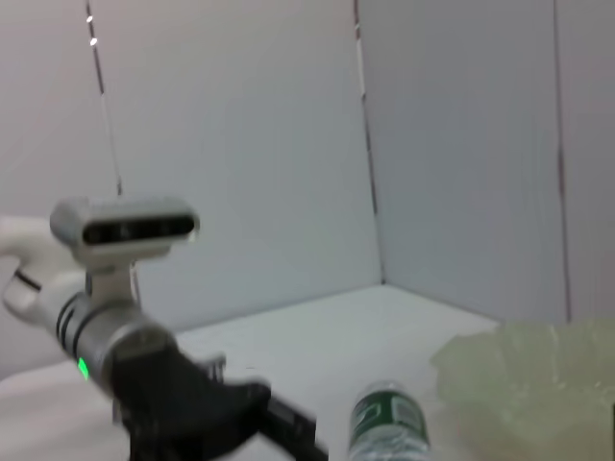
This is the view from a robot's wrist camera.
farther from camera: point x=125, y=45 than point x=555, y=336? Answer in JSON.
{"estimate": true}

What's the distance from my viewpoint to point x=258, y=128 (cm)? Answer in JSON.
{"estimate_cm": 90.5}

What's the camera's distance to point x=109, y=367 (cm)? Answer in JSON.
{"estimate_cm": 40.6}

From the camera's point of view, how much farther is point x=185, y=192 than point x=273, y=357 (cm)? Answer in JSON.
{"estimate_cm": 14.8}

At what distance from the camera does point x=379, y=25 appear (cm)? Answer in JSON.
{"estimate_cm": 87.9}

